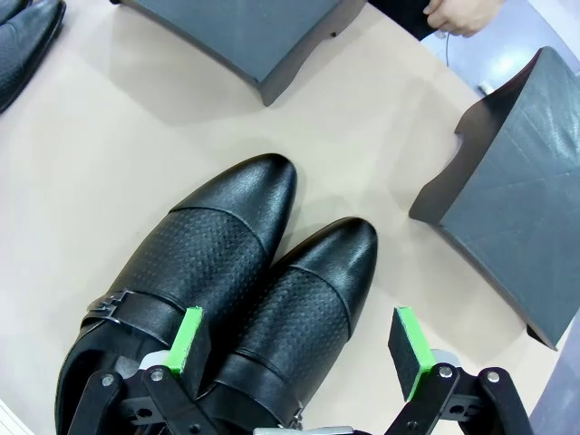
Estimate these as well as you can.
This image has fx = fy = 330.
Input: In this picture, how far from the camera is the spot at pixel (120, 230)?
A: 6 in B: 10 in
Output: B: 10 in
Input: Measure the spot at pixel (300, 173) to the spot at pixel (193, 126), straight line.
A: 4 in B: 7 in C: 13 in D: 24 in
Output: A: 4 in
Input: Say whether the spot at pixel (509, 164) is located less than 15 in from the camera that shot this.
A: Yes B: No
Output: A: Yes
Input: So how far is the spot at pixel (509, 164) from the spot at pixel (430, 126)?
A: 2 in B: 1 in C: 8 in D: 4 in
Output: D: 4 in
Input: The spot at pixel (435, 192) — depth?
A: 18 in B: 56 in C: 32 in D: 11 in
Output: D: 11 in
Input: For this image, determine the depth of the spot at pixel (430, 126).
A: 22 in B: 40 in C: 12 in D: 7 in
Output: C: 12 in
